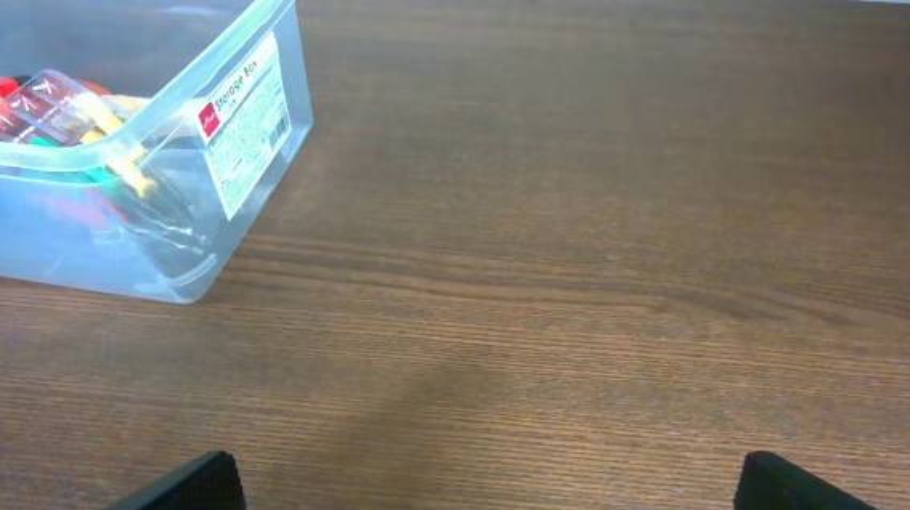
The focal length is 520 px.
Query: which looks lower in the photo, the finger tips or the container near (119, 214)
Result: The finger tips.
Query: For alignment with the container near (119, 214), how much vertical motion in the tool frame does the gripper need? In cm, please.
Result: Up by 1.7 centimetres.
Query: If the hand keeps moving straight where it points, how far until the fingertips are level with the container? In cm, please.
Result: 11.1 centimetres.
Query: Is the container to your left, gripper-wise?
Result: Yes.
